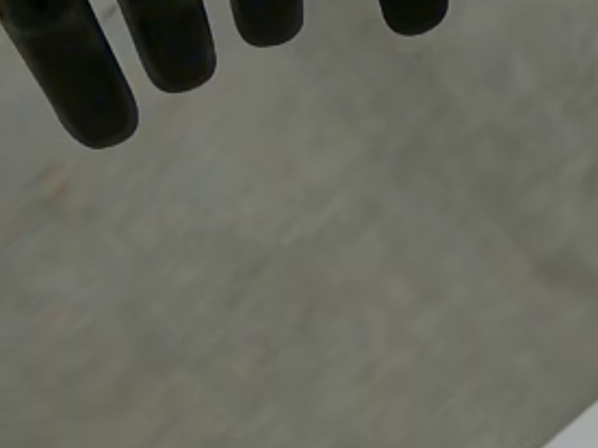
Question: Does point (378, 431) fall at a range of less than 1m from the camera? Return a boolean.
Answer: true

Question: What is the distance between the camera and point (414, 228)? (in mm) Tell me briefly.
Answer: The estimated depth of point (414, 228) from the camera is 693mm.

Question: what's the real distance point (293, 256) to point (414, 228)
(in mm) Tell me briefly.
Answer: Point (414, 228) lies at a distance from point (293, 256) of about 101mm.

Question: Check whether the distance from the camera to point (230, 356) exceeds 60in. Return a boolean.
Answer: false

